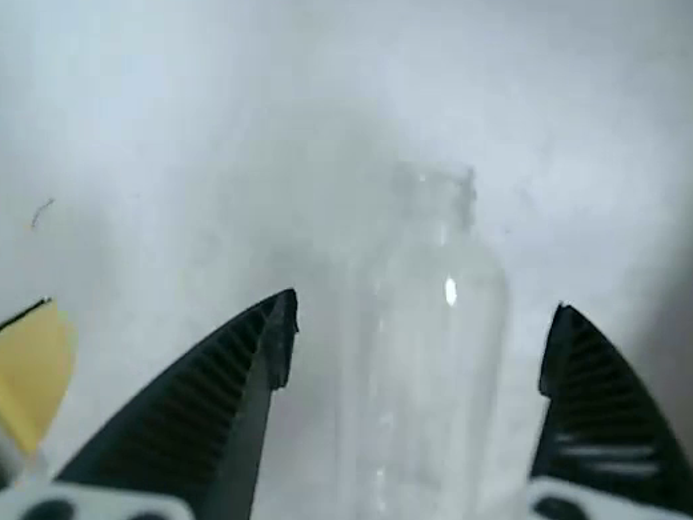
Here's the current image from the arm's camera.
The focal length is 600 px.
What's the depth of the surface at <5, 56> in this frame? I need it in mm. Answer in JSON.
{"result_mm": 285}
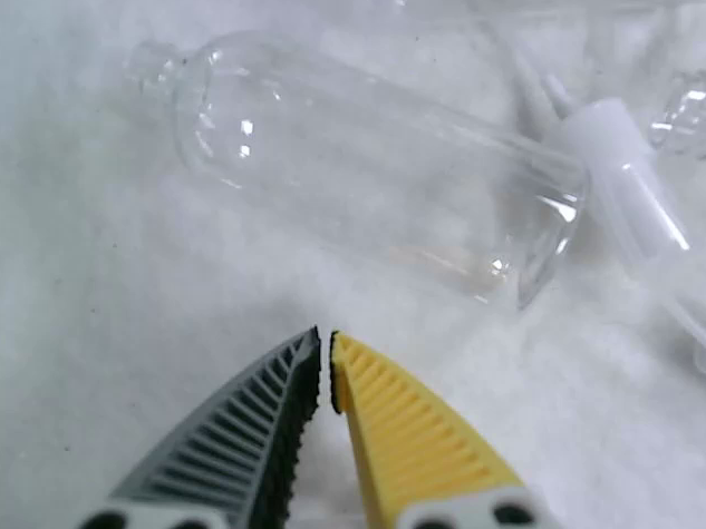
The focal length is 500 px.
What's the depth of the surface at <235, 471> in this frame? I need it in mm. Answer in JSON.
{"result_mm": 84}
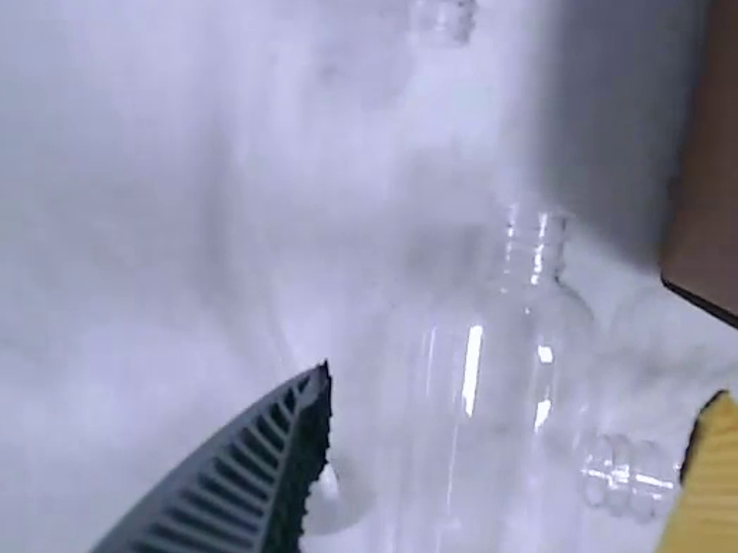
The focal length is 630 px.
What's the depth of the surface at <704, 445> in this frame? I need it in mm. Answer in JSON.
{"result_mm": 99}
